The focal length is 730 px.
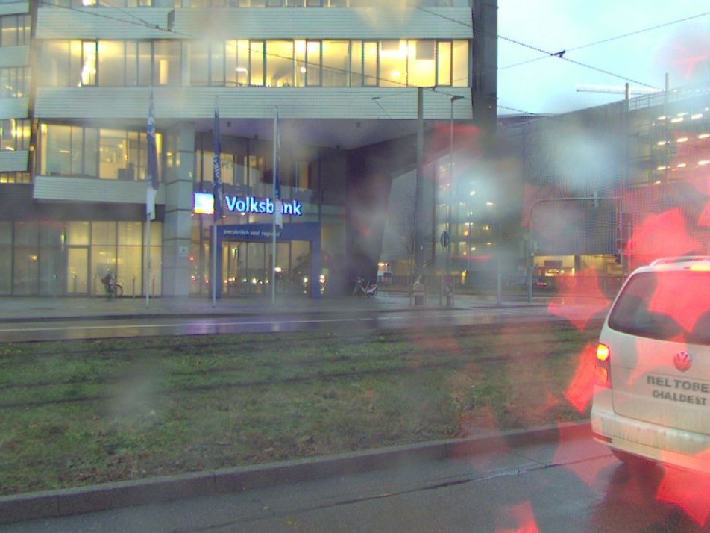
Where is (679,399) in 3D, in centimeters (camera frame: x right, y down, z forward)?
(209, 83, 490)

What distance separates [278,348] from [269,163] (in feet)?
48.2

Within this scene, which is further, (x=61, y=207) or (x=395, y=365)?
(x=61, y=207)

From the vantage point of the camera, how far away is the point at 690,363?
4917mm

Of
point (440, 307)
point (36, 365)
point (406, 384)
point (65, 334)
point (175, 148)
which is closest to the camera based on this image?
point (406, 384)

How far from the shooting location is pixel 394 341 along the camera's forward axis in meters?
13.9

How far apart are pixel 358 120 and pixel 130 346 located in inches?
997

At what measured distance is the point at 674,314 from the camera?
5.04m

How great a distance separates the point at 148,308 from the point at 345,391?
13.8 meters

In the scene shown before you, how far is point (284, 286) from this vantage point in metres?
40.9

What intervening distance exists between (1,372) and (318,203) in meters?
33.7

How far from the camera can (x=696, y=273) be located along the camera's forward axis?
508cm

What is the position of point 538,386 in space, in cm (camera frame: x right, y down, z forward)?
(209, 132, 861)

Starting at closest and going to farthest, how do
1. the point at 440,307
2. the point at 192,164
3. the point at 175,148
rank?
the point at 440,307
the point at 175,148
the point at 192,164

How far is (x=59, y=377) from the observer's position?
8878 mm

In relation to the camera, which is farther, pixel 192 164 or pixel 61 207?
pixel 192 164

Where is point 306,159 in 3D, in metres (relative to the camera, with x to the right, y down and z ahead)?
(-3.20, -6.60, 46.96)

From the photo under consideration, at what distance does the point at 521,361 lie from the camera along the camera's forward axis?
11.1 meters

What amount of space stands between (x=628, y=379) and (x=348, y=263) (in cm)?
3817

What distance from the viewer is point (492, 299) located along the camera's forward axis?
31848mm

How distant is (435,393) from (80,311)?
14.0m

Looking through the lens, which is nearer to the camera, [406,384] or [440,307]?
[406,384]

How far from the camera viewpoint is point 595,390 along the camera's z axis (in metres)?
5.46
